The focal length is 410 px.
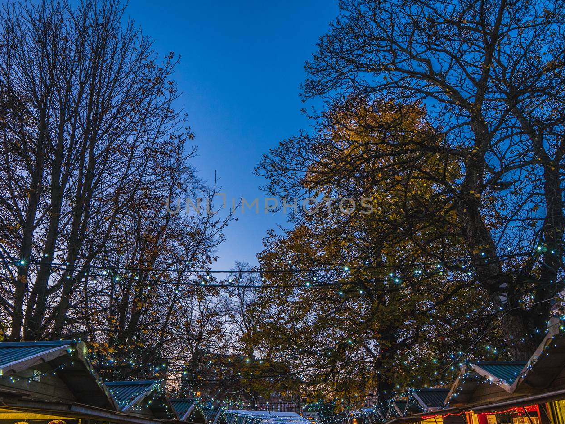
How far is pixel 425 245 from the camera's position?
9.78 m

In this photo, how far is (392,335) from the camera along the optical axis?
1715cm

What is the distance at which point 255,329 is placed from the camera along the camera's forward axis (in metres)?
17.5

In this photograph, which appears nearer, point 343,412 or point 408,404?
point 408,404

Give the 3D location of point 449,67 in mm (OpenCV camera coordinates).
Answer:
(4375, -3784, 10837)

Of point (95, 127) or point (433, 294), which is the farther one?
point (433, 294)

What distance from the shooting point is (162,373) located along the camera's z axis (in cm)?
1708

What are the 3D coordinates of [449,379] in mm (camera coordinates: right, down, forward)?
(5773, 5811, 14572)

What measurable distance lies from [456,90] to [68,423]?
39.5 ft

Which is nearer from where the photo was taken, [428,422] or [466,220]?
[466,220]

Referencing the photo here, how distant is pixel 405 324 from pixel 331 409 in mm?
10291

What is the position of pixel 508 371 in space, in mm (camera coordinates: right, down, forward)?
(4317, 3032, 8051)

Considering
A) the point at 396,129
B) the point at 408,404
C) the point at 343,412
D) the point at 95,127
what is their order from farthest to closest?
the point at 343,412 > the point at 408,404 > the point at 95,127 > the point at 396,129

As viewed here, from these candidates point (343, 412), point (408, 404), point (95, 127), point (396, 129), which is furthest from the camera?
point (343, 412)

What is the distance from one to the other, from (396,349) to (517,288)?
782 cm

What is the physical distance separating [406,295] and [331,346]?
4.16m

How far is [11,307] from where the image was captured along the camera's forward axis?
8.82m

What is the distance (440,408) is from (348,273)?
14.4 ft

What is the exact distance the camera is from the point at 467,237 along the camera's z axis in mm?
10961

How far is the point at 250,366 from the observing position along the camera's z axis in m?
16.8

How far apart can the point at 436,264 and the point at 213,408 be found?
12161 mm

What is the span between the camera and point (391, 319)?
15330 mm

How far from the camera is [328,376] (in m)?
16.3
